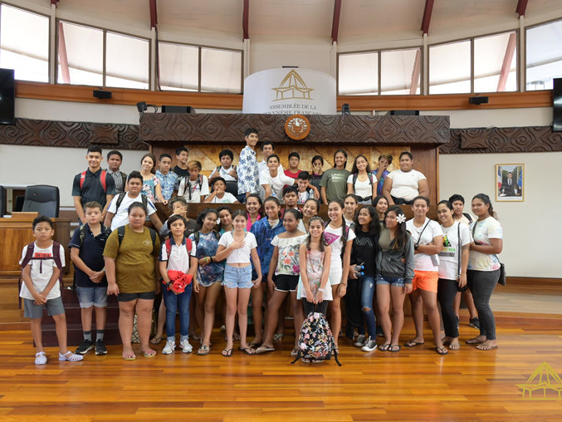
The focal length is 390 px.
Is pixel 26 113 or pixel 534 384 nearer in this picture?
pixel 534 384

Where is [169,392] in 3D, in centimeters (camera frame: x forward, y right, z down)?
(268, -77, 125)

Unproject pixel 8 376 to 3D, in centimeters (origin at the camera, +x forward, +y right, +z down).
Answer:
(296, -210, 127)

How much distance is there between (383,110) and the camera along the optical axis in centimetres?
875

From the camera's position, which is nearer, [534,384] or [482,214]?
[534,384]

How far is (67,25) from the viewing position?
8.14 meters

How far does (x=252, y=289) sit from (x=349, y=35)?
7630 mm

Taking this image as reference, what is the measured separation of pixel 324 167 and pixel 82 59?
5.62 metres

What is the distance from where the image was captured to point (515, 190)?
805 cm

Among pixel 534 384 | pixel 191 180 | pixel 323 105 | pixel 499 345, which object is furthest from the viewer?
pixel 323 105

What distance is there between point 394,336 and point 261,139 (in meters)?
4.44

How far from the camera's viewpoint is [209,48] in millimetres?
9116

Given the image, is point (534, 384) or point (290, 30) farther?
point (290, 30)

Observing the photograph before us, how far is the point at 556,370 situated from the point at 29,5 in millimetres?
10168

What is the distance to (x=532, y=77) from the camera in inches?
324

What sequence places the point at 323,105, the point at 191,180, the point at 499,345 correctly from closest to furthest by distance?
1. the point at 499,345
2. the point at 191,180
3. the point at 323,105

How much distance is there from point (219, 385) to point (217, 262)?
1.16m

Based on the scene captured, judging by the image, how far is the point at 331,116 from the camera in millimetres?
7098

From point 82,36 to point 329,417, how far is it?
896 cm

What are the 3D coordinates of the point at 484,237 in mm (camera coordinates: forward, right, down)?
(3935, 2026, 261)

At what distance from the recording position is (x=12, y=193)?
7.45 metres

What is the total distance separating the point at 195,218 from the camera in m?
4.54

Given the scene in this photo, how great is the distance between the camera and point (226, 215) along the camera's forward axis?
3744mm
